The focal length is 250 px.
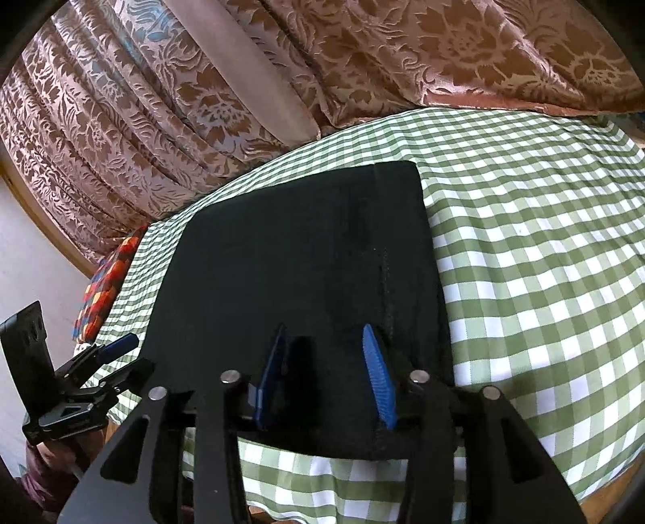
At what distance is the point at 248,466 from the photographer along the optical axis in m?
0.14

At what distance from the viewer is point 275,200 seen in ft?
0.68

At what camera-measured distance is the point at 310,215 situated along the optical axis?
177mm

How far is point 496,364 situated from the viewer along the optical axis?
0.11m

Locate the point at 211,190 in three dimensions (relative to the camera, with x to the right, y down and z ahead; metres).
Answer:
(-0.299, -0.217, 0.600)

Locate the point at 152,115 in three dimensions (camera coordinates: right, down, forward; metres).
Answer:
(-0.384, -0.353, 0.382)

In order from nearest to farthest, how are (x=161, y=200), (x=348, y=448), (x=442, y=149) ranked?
(x=348, y=448) → (x=442, y=149) → (x=161, y=200)

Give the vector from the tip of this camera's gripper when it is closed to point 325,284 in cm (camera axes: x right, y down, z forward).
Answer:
(0.1, -2.9, 1.6)

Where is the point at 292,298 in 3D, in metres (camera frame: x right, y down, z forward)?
(-0.017, 0.017, 0.149)

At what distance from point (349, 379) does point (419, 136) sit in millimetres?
357

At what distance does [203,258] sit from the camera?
0.687 feet

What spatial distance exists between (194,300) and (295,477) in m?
0.16

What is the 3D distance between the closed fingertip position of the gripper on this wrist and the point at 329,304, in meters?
0.02

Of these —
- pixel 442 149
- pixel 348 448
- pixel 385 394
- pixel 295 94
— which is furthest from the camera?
pixel 295 94

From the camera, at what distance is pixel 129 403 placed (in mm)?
245

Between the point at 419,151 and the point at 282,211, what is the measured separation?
226mm

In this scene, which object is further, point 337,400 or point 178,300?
point 178,300

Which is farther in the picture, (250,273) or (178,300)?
(178,300)

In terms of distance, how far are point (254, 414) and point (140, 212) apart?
0.91 metres

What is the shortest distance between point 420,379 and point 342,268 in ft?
0.28

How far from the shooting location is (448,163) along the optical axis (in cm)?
25.6

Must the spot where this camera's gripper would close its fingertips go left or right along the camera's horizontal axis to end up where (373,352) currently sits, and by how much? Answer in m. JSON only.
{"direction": "right", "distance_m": 0.019}

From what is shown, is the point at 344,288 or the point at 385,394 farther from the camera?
the point at 344,288

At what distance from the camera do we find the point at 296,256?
6.45 inches

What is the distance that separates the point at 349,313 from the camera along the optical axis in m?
0.13

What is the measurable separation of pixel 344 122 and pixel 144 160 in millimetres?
506

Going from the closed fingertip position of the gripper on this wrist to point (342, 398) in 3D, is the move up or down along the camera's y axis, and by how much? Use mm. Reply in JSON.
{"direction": "down", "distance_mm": 25}
